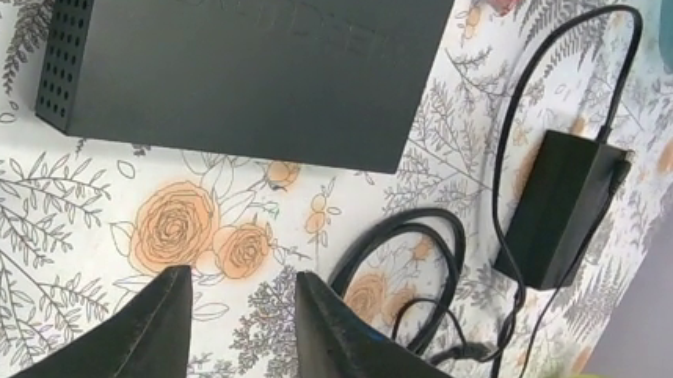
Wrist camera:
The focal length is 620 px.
Looking at the picture, are the fingertips to the right or to the left of the black power adapter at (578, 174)?
(a) left
(b) right
-> a
Moving the gripper 330 mm ahead, are its fingertips carried past the black power adapter?
(a) Yes
(b) No
-> a
